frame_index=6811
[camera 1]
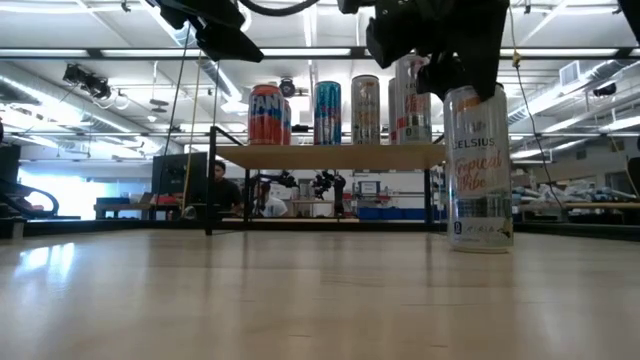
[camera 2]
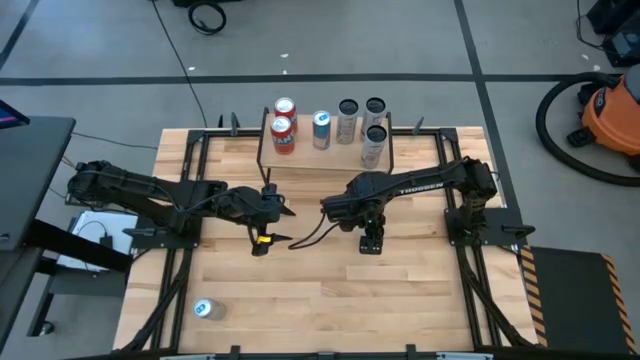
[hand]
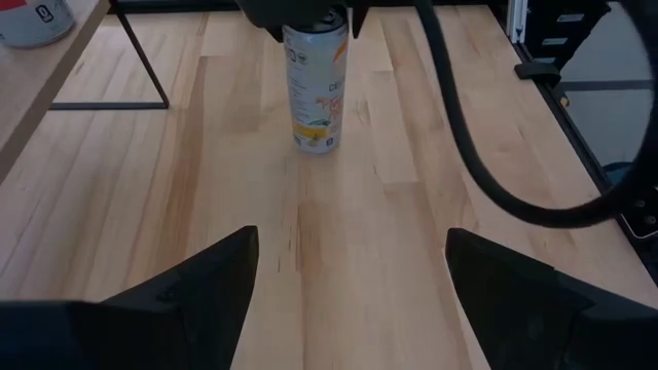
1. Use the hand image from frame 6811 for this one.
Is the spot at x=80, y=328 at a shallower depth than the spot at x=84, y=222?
yes
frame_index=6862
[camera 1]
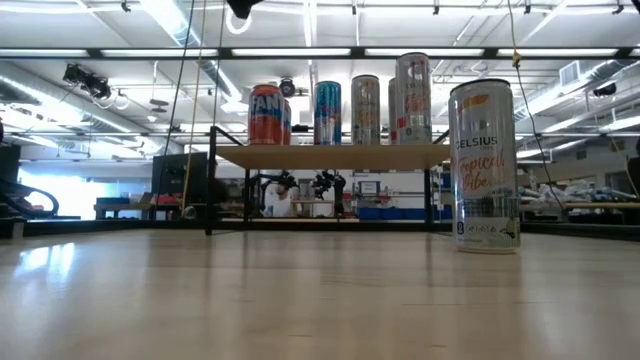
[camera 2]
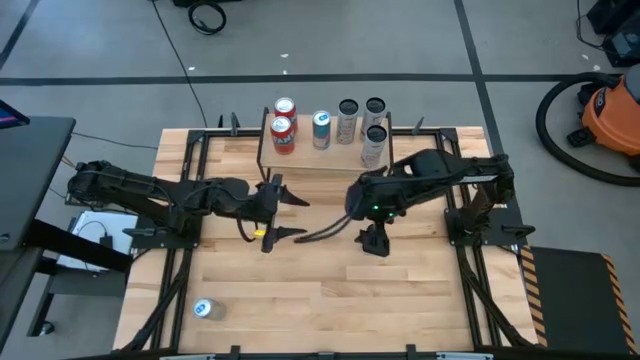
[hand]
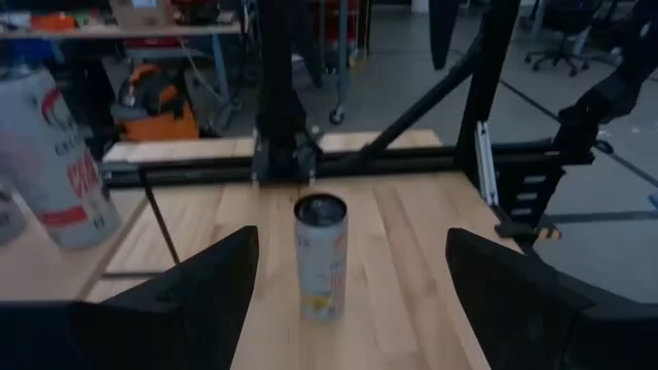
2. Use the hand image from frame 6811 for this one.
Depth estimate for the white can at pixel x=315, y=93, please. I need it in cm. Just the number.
31.1
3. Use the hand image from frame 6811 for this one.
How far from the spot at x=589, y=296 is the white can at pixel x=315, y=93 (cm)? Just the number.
27.8
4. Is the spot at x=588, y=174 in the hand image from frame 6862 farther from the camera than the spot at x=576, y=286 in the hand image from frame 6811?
yes
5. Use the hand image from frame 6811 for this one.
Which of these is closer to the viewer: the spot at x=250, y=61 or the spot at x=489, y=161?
spot at x=489, y=161
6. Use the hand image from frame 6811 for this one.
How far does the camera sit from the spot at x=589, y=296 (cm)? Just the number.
6.3
